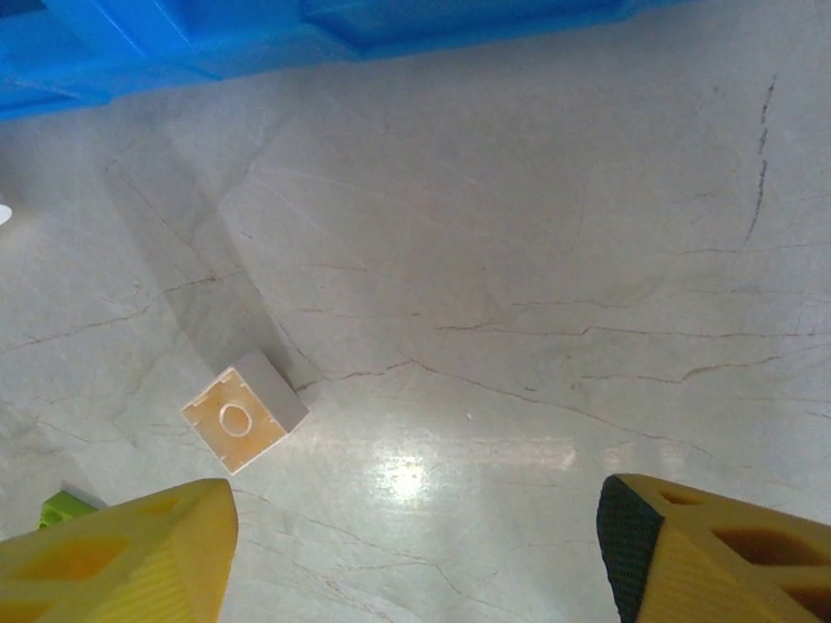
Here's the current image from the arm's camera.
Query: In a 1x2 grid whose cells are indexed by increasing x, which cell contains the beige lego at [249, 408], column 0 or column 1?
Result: column 0
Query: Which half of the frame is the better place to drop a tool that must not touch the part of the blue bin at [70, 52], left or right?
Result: right
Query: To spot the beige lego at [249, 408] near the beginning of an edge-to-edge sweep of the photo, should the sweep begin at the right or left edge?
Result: left
